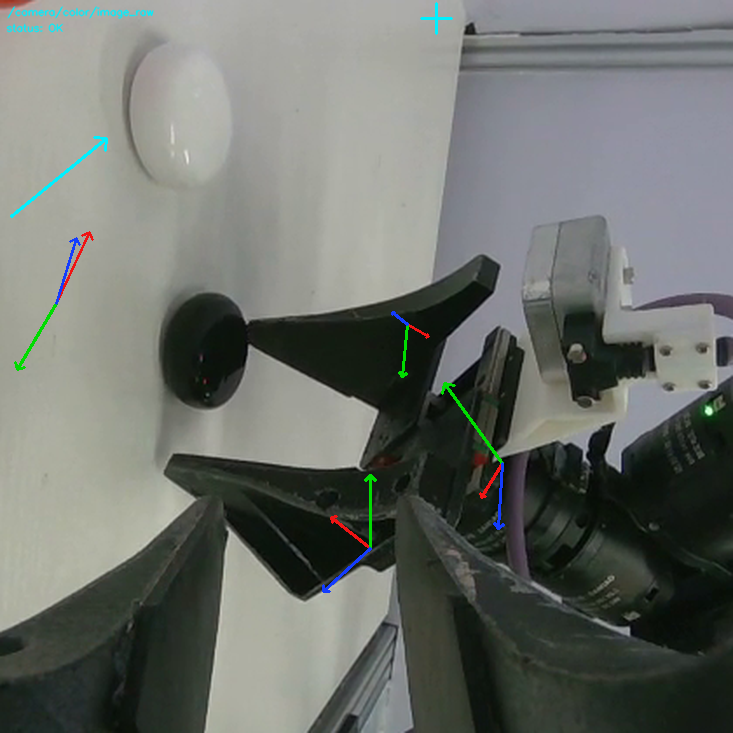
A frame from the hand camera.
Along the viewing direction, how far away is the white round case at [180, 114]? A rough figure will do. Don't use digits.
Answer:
Twenty-three centimetres.
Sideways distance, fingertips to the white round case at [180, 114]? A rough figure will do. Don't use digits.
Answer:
Left by four centimetres.
